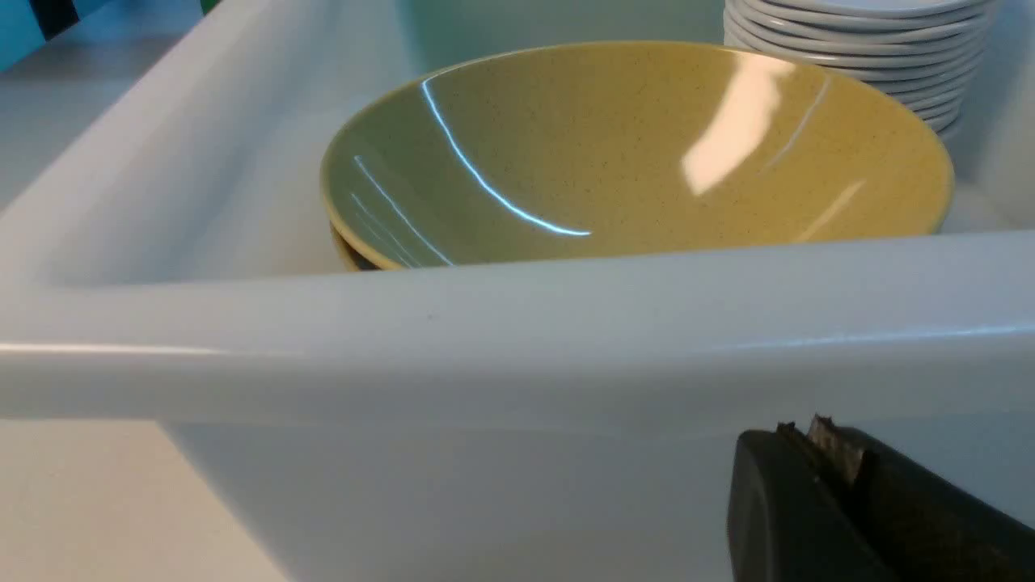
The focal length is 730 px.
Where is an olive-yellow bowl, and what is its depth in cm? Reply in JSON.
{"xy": [601, 148], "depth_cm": 34.9}
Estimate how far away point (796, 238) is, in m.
0.293
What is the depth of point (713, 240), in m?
0.321
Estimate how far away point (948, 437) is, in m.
0.152
